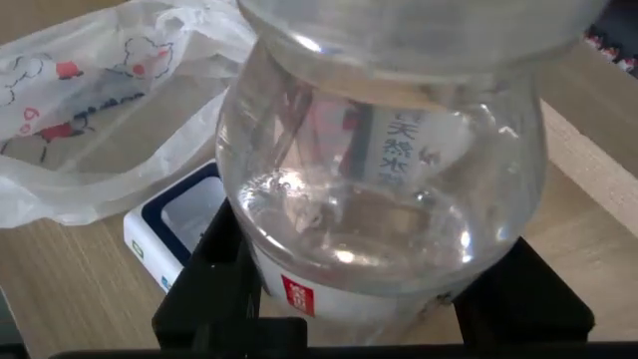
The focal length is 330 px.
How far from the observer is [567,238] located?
0.391m

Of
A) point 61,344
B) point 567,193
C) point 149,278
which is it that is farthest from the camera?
point 567,193

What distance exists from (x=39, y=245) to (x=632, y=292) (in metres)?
0.622

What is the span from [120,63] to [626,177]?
1.689 ft

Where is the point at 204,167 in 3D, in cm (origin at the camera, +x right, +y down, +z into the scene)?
(-11.0, -1.2, 32.2)

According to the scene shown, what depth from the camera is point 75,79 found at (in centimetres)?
37.8

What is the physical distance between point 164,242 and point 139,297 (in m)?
0.067

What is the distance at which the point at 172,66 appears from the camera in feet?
1.457

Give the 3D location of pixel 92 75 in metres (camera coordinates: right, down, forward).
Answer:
(-0.274, -0.126, 0.394)

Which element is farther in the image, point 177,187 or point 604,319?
point 604,319

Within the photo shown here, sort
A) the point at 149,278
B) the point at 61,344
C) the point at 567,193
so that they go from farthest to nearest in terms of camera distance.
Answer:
the point at 567,193, the point at 149,278, the point at 61,344

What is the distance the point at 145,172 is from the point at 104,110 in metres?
0.156

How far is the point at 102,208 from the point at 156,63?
226 mm

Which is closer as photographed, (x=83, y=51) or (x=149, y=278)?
(x=149, y=278)

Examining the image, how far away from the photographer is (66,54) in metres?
0.363

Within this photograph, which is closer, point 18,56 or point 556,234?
point 18,56

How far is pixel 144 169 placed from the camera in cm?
30.7

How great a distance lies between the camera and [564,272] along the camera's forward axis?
0.412 m

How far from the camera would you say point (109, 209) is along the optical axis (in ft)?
1.039

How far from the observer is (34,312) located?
270 mm

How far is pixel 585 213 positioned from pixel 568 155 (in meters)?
0.218

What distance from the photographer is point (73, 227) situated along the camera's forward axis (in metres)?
0.315

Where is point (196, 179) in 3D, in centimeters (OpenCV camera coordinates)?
(-11.5, 0.1, 31.3)
